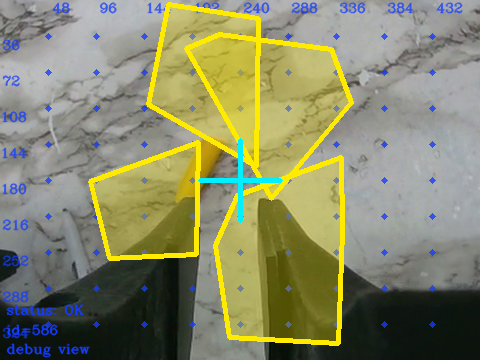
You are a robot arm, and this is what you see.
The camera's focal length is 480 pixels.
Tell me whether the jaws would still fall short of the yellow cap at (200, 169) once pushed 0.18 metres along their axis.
no

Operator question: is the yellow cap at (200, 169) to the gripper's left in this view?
yes

